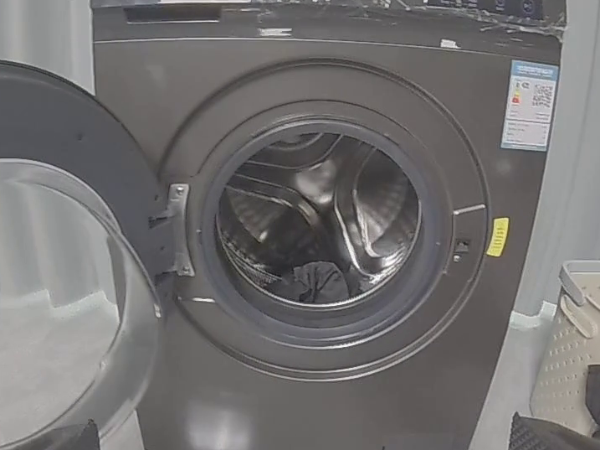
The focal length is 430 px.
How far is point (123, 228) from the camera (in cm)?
47.3
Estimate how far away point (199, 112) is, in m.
0.53
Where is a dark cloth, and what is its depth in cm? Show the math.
Position in the image: (309, 283)
Opposite edges: (274, 281), (346, 281)
Span in pixels = 346 - 274 = 72 px
Real span ≈ 13.2 cm
Distance from the camera = focal length · real span / span in pixels = 430 · 13.2 / 72 = 78.8 cm
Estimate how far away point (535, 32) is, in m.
0.46
